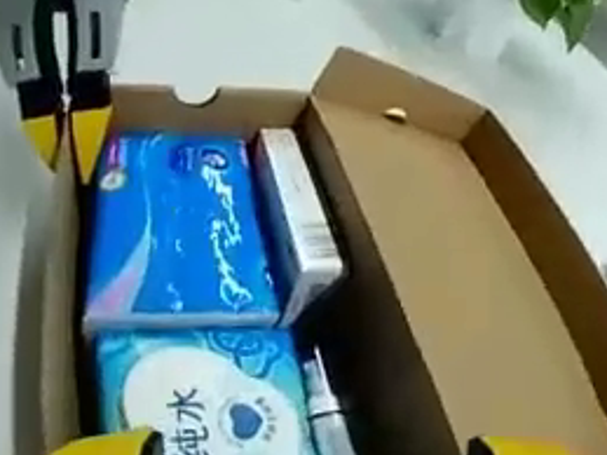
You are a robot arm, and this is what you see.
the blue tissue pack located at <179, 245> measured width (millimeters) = 92
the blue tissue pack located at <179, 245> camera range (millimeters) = 253
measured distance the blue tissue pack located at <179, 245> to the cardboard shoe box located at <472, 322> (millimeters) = 159
